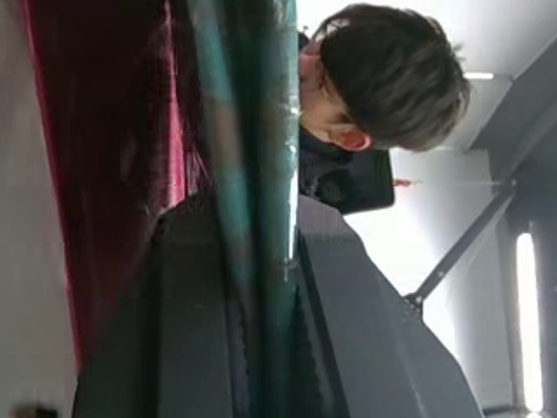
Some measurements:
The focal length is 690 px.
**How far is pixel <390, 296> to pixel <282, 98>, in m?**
0.023 m

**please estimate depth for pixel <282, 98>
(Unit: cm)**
6.6 cm

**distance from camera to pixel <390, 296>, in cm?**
7.2 cm

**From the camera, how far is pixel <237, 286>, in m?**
0.072 m

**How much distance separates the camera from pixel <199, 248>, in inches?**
2.9 in

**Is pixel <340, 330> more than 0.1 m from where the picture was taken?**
No

